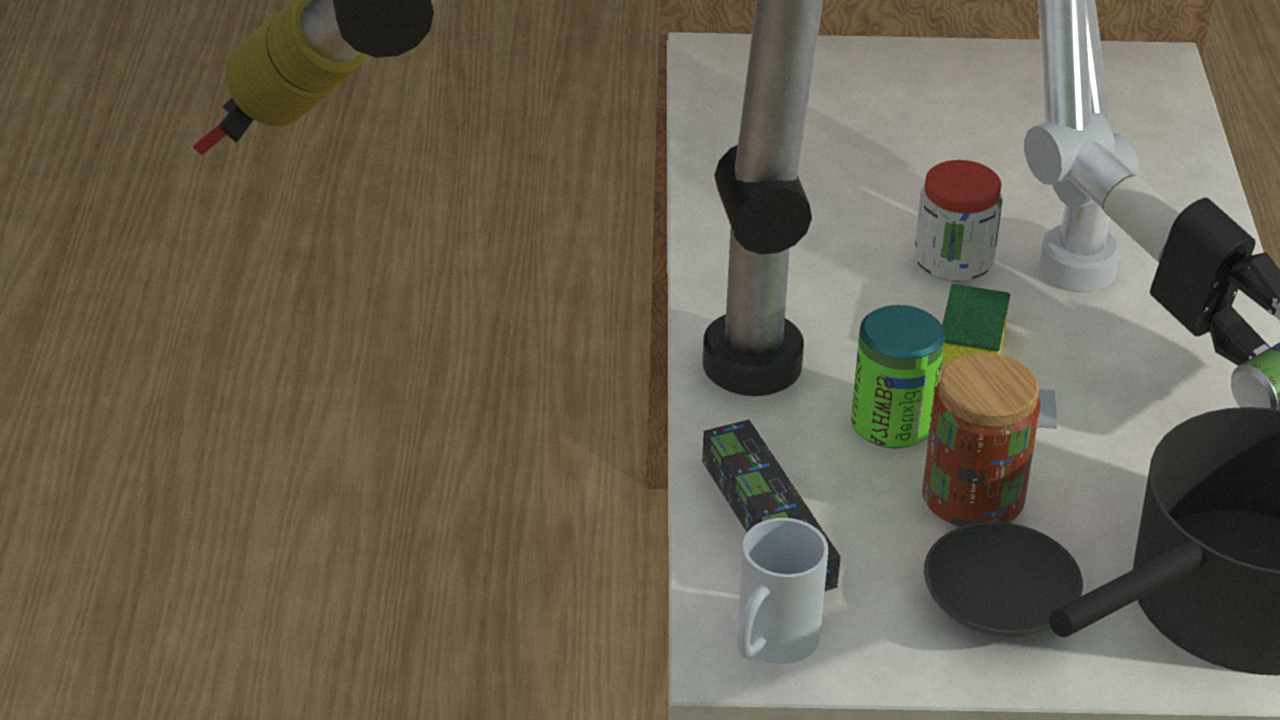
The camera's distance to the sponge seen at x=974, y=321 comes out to 2.2 m.
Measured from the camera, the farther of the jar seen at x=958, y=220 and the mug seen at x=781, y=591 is the jar.
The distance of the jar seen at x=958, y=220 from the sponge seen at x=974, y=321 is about 0.1 m.
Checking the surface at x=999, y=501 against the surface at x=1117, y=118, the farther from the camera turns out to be the surface at x=1117, y=118.
